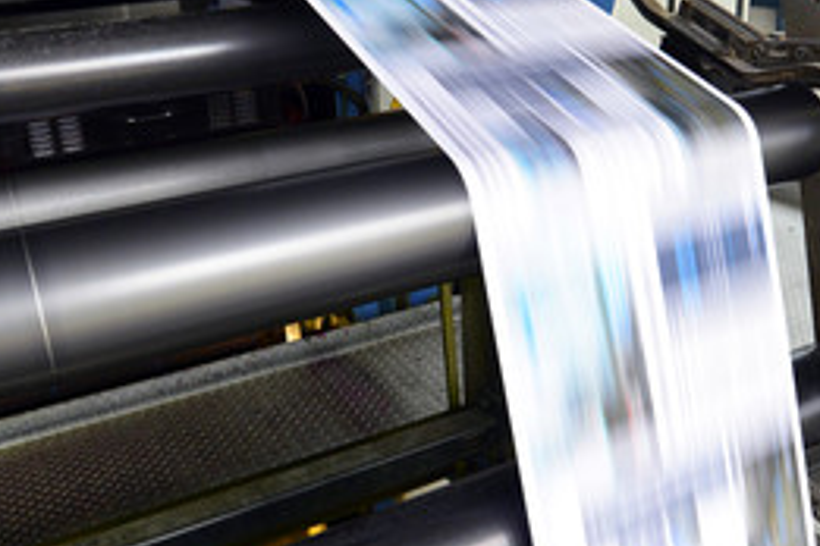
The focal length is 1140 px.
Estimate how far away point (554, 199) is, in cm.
133.2
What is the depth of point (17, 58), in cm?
166.0
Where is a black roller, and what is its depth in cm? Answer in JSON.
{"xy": [790, 130], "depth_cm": 153.6}
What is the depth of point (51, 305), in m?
1.161
